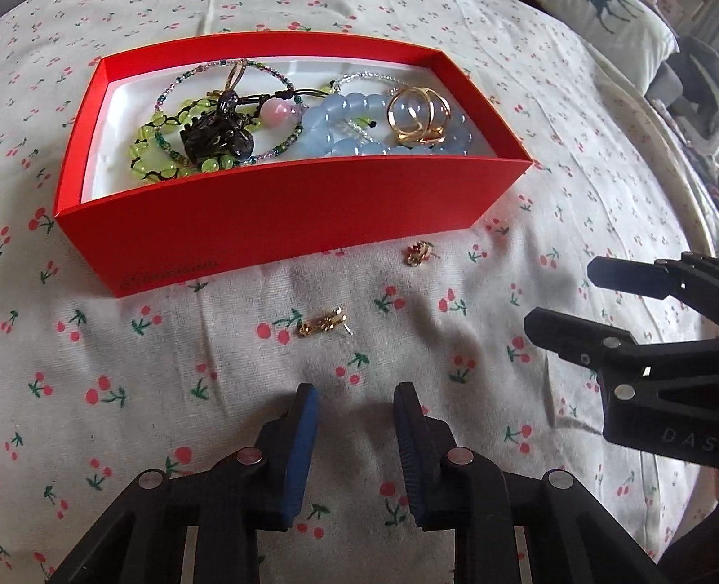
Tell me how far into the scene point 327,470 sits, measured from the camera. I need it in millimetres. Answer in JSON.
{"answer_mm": 108}
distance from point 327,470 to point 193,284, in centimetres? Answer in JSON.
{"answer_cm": 8.7}
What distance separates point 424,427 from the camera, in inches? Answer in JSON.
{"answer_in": 3.5}
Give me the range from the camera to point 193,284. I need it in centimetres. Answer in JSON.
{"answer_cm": 11.7}
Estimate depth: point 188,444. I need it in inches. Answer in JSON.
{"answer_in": 3.9}
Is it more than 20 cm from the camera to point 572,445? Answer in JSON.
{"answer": false}
